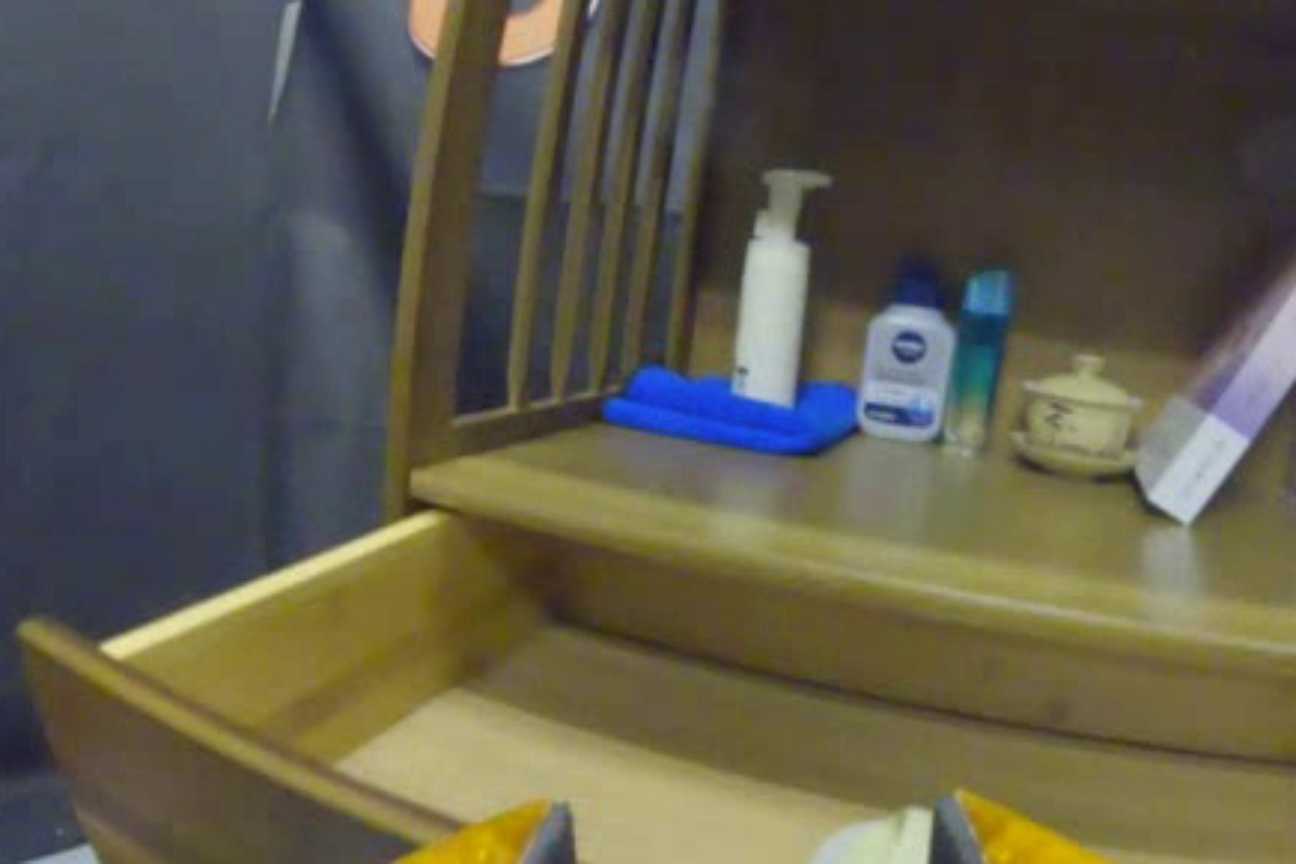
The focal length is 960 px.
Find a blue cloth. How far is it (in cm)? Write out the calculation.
Position in the image: (671, 406)
Opposite edges: (606, 401), (853, 422)
Span in pixels = sqrt((853 - 606)^2 + (422 - 401)^2) = 248 px
True span ≈ 16.0 cm
Distance = focal length * true span / span in pixels = 960 * 16.0 / 248 = 61.9 cm
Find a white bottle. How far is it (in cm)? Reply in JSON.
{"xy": [779, 263], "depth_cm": 63.4}
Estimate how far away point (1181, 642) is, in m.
0.327
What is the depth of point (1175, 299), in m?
0.635
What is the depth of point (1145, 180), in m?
0.627
